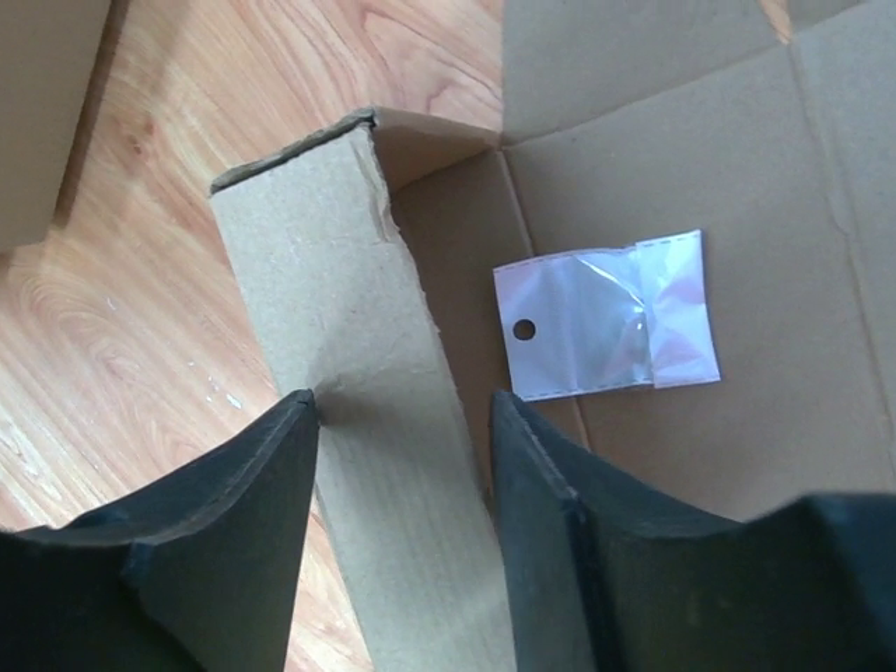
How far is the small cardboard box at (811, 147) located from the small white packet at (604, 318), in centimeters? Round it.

8 cm

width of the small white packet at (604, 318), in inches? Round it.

3 in

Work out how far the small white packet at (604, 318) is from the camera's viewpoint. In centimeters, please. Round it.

20 cm

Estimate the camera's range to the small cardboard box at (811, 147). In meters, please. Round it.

0.18 m

